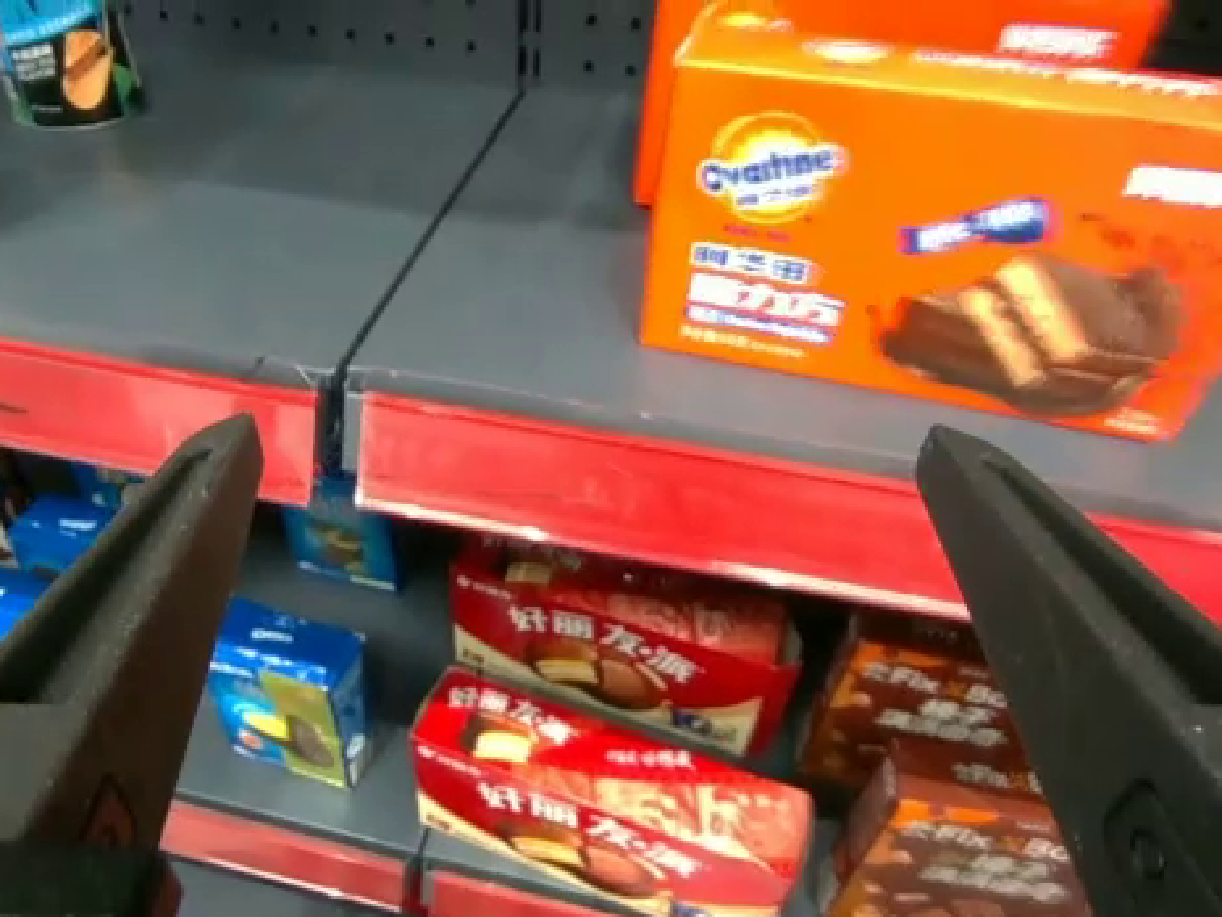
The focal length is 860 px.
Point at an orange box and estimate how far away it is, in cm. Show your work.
Position in the image: (968, 227)
Edge pixels: (988, 407), (1028, 62)
Apparent size = √((1028 - 988)² + (407 - 62)²) = 347 px
True size ≈ 10.8 cm
Depth = focal length · true size / apparent size = 860 · 10.8 / 347 = 26.8 cm
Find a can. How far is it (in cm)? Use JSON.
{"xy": [56, 38], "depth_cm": 41.6}
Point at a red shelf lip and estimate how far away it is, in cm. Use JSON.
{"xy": [56, 403], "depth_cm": 32.6}
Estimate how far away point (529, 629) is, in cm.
66.5
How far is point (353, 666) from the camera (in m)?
0.573
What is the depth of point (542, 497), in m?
0.297
